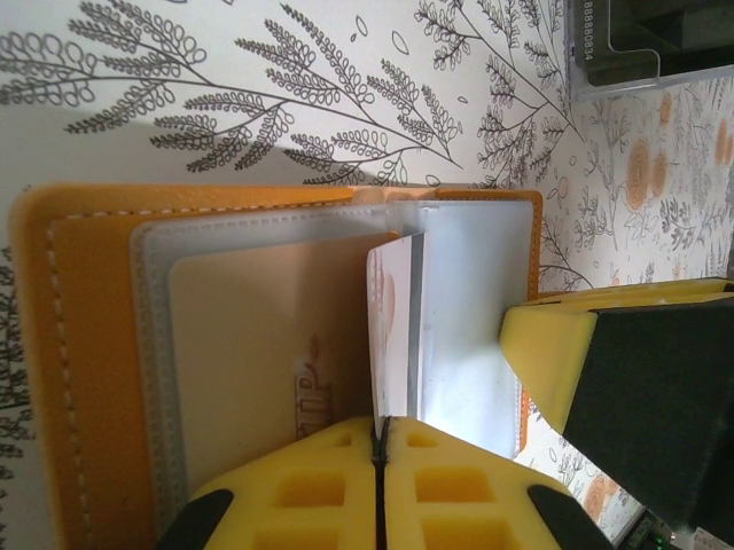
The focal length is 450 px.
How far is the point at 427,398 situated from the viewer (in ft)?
0.421

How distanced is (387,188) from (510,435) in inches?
4.21

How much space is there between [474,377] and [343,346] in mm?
62

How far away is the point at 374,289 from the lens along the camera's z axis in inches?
3.57

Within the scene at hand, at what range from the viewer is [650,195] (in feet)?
0.896

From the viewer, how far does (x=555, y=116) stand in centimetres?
17.4

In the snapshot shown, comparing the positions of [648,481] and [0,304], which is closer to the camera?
[0,304]

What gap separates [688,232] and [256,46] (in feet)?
1.260

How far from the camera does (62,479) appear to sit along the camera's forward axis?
67mm

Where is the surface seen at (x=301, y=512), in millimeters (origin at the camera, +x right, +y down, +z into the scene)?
(-9, 31, 58)

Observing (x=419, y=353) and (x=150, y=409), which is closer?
(x=150, y=409)

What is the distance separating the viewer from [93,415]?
68 millimetres

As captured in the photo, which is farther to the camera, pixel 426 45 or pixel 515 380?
pixel 515 380

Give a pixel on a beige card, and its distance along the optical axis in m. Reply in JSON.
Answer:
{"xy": [247, 345], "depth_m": 0.083}

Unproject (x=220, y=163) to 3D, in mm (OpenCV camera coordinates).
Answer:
(-29, -22, 85)

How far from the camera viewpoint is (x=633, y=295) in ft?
0.443

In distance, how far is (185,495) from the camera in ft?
0.258

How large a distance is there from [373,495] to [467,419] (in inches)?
3.49
